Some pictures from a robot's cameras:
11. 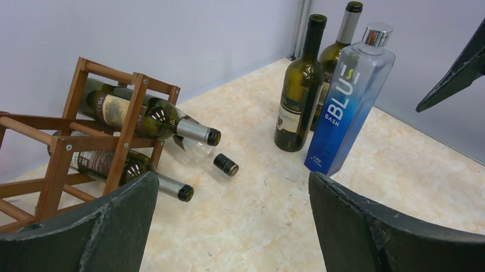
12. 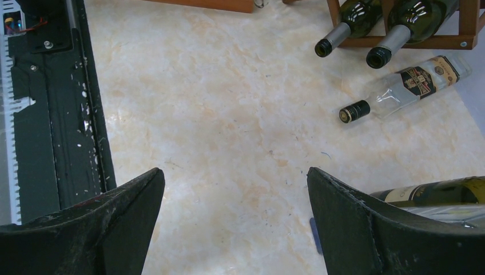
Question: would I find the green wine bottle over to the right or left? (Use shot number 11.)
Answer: Left

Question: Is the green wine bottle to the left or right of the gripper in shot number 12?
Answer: Right

